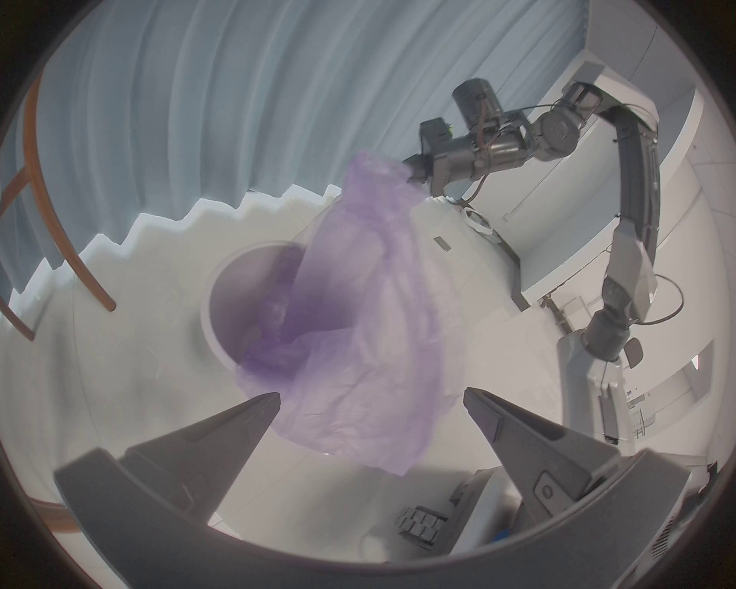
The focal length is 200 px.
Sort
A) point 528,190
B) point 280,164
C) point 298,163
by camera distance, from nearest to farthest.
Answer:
1. point 280,164
2. point 298,163
3. point 528,190

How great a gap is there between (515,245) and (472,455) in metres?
2.358

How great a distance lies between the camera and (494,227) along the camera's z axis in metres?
2.075

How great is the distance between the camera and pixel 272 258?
309 mm

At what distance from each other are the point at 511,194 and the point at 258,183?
2.432 m

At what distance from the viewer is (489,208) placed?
2.014 metres

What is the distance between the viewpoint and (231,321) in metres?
0.302

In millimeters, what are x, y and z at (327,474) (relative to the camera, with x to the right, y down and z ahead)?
(-84, 374, 320)

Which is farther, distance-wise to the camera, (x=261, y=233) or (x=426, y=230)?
(x=426, y=230)

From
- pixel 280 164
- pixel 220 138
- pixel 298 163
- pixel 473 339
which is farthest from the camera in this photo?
pixel 473 339

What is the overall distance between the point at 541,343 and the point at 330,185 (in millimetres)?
1810

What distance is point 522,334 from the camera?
109.8 cm

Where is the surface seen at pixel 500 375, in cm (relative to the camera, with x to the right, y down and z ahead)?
(60.1, 37.0, 76.8)

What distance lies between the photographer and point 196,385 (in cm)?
30.1

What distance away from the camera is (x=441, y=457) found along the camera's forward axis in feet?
1.443

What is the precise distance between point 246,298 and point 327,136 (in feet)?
2.255

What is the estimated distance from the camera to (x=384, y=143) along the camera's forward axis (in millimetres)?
847

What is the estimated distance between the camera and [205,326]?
0.588 ft

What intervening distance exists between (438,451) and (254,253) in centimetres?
64.5

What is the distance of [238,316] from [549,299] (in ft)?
8.821

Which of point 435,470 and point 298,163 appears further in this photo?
point 298,163

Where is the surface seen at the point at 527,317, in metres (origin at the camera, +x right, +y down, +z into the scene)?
(1.264, 0.177, 1.313)

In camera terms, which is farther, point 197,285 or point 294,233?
point 294,233
